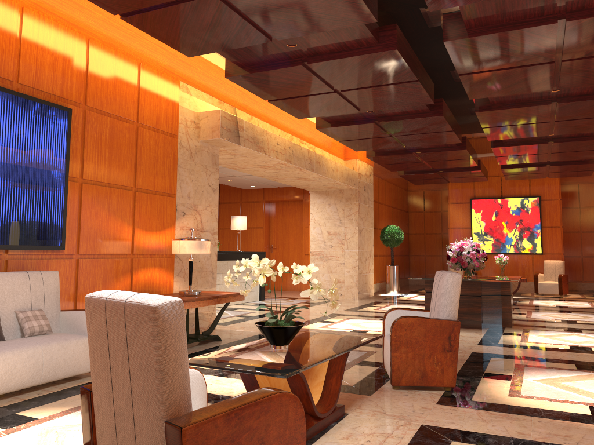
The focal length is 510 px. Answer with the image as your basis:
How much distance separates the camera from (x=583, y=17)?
15.5 ft

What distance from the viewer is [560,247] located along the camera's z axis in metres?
15.0

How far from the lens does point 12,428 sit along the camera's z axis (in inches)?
128

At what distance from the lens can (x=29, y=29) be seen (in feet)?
16.2

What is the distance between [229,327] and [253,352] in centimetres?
463

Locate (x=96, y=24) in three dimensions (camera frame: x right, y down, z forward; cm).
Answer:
(-224, -198, 574)

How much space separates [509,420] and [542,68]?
4197mm

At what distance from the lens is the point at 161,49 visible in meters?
6.74

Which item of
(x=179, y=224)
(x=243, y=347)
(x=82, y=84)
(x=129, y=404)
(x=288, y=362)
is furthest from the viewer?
(x=179, y=224)

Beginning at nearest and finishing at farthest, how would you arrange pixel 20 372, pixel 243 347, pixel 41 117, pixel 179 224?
1. pixel 243 347
2. pixel 20 372
3. pixel 41 117
4. pixel 179 224

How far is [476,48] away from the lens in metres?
5.42

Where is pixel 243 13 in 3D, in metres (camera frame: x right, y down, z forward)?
(-0.49, -1.74, 4.72)

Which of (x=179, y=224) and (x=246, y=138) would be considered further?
(x=246, y=138)

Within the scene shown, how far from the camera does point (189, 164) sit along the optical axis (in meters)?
7.22

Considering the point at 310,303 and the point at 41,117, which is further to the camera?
the point at 310,303

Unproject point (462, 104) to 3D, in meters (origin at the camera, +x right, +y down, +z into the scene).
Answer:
(3.37, -1.99, 10.49)

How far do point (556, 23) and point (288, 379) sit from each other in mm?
4087

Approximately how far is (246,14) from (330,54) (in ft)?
4.57

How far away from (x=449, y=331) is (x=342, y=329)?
3480 mm

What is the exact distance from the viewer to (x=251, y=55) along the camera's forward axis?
19.4 feet

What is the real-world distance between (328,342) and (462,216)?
13593 mm

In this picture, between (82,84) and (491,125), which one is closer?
(82,84)

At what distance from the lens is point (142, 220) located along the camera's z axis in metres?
6.27
